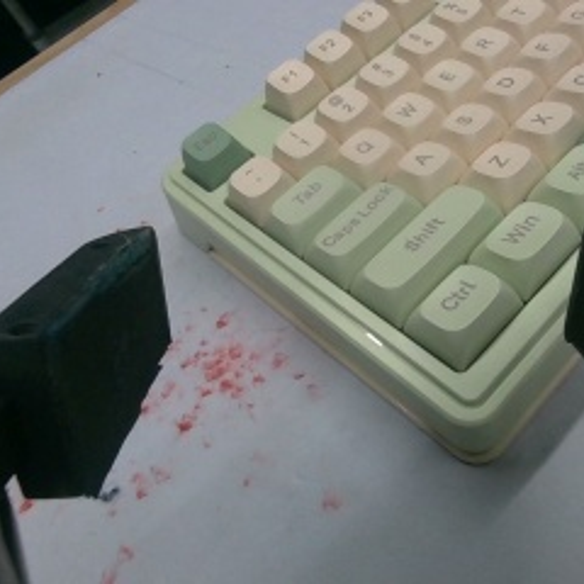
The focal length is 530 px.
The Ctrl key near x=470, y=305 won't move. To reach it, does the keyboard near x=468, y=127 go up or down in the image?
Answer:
down
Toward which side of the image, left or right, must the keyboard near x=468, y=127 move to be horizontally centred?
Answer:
left
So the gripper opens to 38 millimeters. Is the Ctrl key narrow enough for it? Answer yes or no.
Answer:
yes
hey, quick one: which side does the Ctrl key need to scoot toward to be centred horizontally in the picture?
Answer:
left
